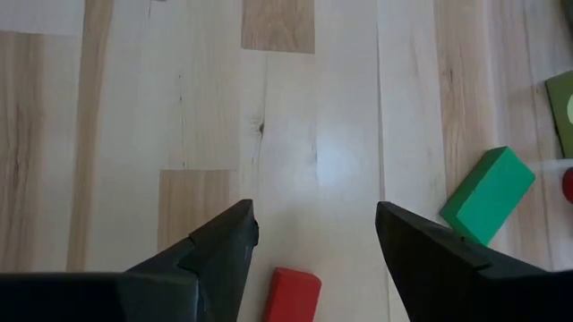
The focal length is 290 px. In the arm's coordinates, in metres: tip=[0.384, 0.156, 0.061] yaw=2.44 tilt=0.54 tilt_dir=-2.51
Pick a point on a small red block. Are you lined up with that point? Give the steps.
Small red block: at (291, 293)
Spot straight below the gripper: (295, 210)
Gap right in the image ≈ -0.004 m
Gap up in the image ≈ -0.043 m
Image right, in the arm's axes = (cos(yaw), sin(yaw)) = (cos(2.44), sin(2.44)) = (-0.764, 0.645)
Image up, in the arm's axes = (-sin(yaw), cos(yaw)) = (-0.645, -0.764)
Move = gap right · image right + gap up · image up = -0.004 · (-0.764, 0.645) + (-0.043) · (-0.645, -0.764) = (0.031, 0.030) m
Target = tip + move = (0.384, 0.156) + (0.031, 0.030) = (0.415, 0.186) m
Length of the move = √(0.031² + 0.030²) = 0.043 m
Lined up (within 0.02 m)? 0.043 ≥ 0.02, so no
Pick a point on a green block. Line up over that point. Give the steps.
Green block: at (488, 194)
Spot straight below the gripper: (295, 210)
Gap right in the image ≈ 0.118 m
Gap up in the image ≈ 0.011 m
Image right, in the arm's axes = (cos(yaw), sin(yaw)) = (cos(2.44), sin(2.44)) = (-0.764, 0.645)
Image up, in the arm's axes = (-sin(yaw), cos(yaw)) = (-0.645, -0.764)
Move = gap right · image right + gap up · image up = 0.118 · (-0.764, 0.645) + 0.011 · (-0.645, -0.764) = (-0.097, 0.068) m
Target = tip + move = (0.384, 0.156) + (-0.097, 0.068) = (0.287, 0.224) m
Length of the move = √((-0.097)² + 0.068²) = 0.118 m
Lined up before the move (within 0.02 m)? 0.118 ≥ 0.02, so no
